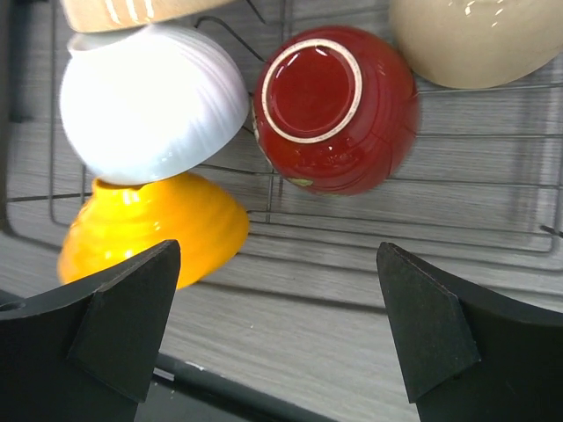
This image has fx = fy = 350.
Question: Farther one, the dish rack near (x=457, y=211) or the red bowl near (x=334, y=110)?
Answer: the dish rack

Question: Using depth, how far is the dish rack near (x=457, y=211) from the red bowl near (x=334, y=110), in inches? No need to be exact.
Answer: 5 in

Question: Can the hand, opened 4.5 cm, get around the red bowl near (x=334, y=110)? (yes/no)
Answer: no

